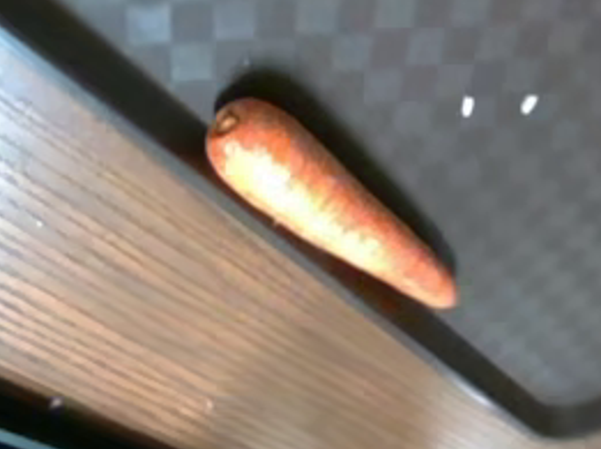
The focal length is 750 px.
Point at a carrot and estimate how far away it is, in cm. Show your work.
Location: (279, 169)
Opposite edges: (307, 238), (358, 184)
Size in pixels = sqrt((358 - 307)**2 + (238 - 184)**2) = 74 px
Physical size ~ 2.4 cm
Distance from the camera = focal length * physical size / size in pixels = 750 * 2.4 / 74 = 24.3 cm
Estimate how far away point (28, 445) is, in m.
0.30
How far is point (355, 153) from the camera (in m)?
0.26
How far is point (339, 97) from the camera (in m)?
0.24
